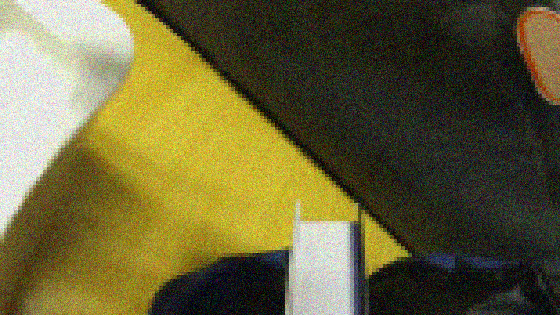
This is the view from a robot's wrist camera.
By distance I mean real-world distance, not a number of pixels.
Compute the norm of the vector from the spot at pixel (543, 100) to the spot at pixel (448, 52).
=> about 102 mm
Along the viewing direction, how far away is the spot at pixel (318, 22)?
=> about 289 mm
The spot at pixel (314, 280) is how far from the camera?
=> about 122 mm
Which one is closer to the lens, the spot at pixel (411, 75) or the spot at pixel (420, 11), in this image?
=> the spot at pixel (420, 11)
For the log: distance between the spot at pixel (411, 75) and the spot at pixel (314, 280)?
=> about 251 mm
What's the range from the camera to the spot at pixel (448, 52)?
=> about 252 mm
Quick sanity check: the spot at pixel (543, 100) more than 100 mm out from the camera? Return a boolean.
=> true
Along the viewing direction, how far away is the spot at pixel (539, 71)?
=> about 212 mm
